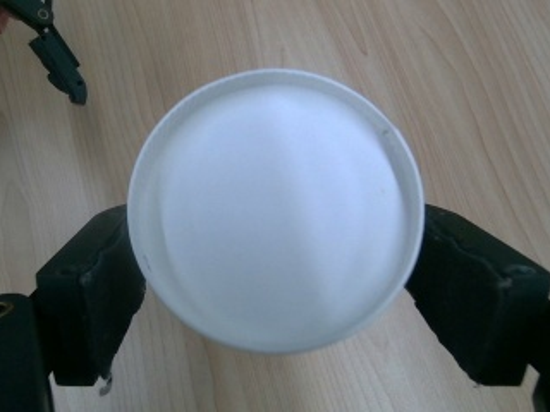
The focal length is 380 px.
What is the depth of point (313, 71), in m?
0.279
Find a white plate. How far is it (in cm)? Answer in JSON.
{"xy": [275, 201], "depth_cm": 7.9}
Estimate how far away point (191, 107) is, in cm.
8.0
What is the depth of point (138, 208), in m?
0.078
